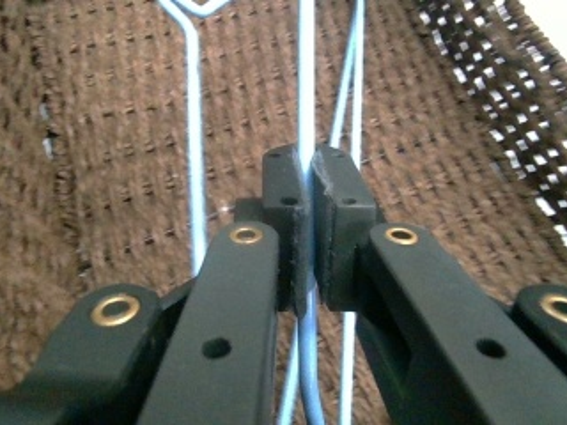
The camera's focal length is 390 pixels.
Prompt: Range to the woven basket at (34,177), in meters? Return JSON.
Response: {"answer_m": 0.156}

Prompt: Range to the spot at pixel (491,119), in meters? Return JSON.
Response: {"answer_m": 0.240}

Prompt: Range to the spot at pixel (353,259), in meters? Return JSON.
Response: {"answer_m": 0.088}

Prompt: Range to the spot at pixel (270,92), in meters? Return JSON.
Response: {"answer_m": 0.232}

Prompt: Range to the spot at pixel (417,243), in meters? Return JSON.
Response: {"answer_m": 0.077}

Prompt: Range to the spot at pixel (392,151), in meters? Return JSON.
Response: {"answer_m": 0.230}

